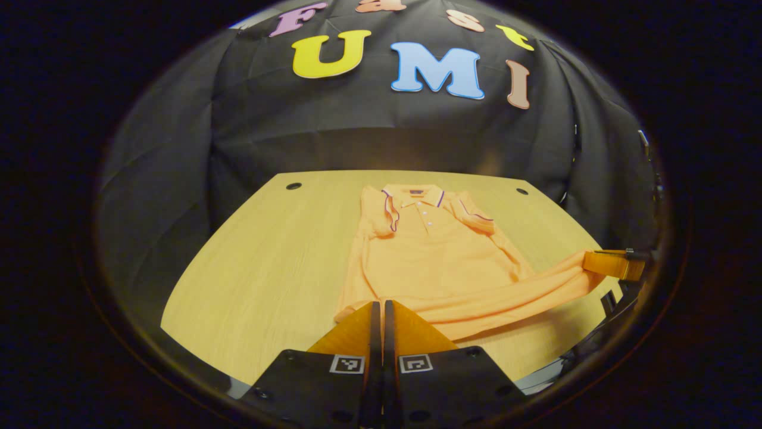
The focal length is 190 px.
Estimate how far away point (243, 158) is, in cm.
71.3
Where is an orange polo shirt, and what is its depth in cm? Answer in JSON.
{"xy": [435, 260], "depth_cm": 32.9}
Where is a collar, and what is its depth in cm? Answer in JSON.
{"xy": [397, 191], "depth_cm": 55.3}
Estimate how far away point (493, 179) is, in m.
0.701
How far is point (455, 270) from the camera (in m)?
0.305
